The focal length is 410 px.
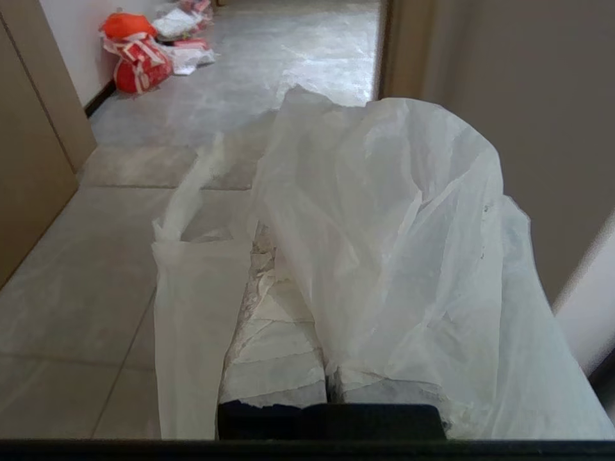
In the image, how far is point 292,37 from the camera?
226.5 cm

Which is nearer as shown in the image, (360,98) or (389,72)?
(389,72)

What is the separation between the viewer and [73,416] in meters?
0.747

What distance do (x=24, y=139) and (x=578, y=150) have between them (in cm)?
119.6

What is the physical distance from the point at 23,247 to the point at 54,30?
88.5 centimetres

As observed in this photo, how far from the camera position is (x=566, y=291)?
0.520 metres

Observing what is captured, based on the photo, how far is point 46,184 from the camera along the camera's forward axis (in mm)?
1124

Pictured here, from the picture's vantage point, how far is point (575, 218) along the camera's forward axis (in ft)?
1.629

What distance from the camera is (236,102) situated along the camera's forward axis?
1.701 metres

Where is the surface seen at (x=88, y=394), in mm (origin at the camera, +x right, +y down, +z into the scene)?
(-432, 324, 779)

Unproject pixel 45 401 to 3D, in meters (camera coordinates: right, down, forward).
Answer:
(-0.514, 0.337, 0.767)

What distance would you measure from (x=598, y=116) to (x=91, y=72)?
5.930ft

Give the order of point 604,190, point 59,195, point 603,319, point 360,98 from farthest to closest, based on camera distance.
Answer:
point 360,98 → point 59,195 → point 603,319 → point 604,190

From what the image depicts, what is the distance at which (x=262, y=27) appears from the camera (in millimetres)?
2419

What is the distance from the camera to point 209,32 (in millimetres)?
2379

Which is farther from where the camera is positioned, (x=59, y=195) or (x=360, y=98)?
(x=360, y=98)

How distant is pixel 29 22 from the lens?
1.075m

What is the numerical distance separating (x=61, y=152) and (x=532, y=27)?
47.40 inches

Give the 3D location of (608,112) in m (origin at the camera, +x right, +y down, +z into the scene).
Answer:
(0.304, -0.120, 0.446)

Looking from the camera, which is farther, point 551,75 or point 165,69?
point 165,69

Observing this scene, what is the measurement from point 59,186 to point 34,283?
334 millimetres

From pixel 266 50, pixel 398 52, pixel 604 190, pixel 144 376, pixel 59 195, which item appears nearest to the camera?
pixel 604 190

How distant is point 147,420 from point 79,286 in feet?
1.376
